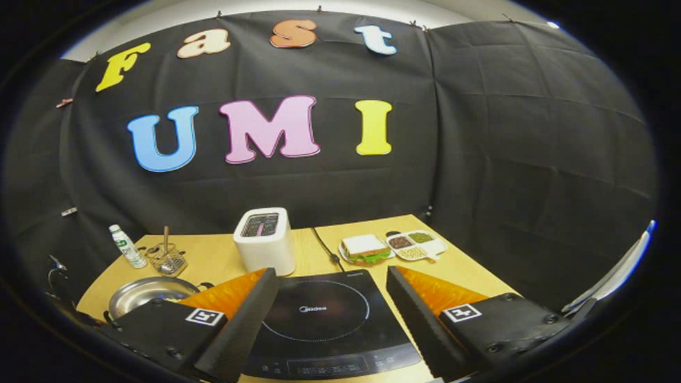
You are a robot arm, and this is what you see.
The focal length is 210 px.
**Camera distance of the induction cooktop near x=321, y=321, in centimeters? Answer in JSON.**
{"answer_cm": 28.8}

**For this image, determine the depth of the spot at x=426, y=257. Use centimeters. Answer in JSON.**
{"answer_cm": 50.3}

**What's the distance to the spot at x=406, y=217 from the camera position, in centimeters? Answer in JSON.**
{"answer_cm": 82.4}

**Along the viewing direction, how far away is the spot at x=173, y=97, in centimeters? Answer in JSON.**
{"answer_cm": 50.5}

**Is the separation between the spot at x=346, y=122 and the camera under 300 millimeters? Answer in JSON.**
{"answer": false}

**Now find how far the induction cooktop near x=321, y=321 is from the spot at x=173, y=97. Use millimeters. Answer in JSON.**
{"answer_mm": 932}

